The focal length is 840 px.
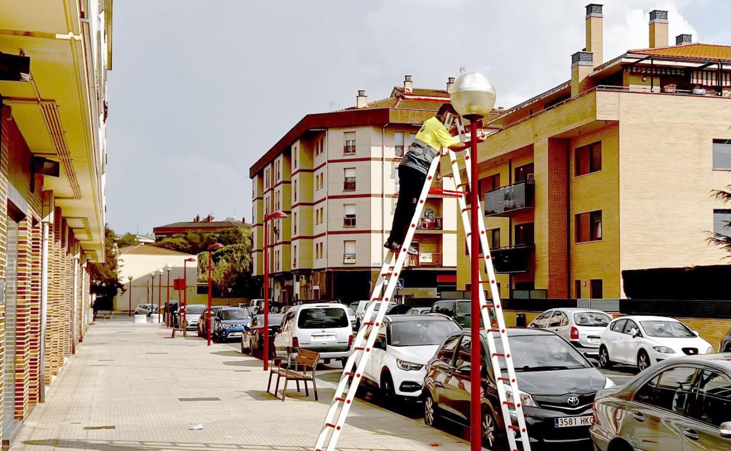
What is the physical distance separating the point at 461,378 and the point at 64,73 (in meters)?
6.36

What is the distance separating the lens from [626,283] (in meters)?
32.8

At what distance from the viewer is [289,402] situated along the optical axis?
15.0 m

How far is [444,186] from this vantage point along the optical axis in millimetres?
63438

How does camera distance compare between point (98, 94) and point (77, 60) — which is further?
point (98, 94)

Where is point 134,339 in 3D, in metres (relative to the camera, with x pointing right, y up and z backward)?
(-10.93, -5.39, -39.81)

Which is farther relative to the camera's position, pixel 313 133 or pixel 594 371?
pixel 313 133

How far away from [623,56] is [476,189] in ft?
122

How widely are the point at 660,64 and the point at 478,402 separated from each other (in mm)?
39128

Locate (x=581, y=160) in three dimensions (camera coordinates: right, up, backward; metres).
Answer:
(10.09, 3.05, -39.34)

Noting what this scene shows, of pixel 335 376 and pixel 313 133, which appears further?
pixel 313 133

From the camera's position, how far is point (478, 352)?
7238 mm

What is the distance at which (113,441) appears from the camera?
10.6m

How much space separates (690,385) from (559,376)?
4011mm

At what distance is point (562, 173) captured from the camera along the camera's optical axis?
40281 mm

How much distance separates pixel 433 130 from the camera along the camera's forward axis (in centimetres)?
800

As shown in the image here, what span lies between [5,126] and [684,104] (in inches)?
1287

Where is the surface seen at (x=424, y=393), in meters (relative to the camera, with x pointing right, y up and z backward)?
(0.88, -2.48, -12.45)

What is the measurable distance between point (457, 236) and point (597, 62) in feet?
47.6

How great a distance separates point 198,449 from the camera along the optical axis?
10.0 meters

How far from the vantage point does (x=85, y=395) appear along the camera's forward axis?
16109 mm

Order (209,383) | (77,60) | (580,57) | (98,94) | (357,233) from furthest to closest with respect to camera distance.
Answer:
(357,233) > (580,57) > (209,383) > (98,94) > (77,60)

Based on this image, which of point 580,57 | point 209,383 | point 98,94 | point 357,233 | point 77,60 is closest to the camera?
point 77,60
